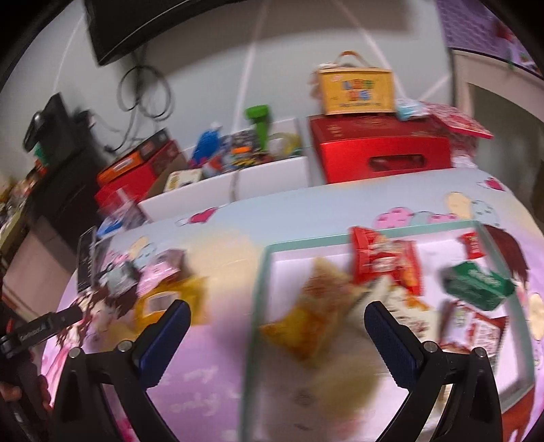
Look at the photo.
### What's the camera depth reading for the surface at (298, 293)?
About 21.6 cm.

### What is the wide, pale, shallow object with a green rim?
A tray

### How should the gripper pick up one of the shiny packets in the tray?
Grip it gently by an edge so that the wrapper and its contents aren't crushed.

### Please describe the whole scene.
A table with a patterned cloth holds a green-rimmed tray of colourful packets, with a few more packets lying to its left. Behind them are boxes and other items near a pale wall. Dark gripper parts show at the bottom and left of the view.

### Does the red packet @ (384, 258) fall at a range of less than 12 cm from the camera?
No.

### Checking: how far is the green-edged white tray @ (261, 278) from the red packet @ (384, 258)?
About 12.8 cm.

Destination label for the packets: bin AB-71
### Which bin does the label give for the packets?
Bin AB-71

### Relative to the camera, is the surface at (179, 334) nearer than the green-edged white tray @ (261, 278)?
Yes.

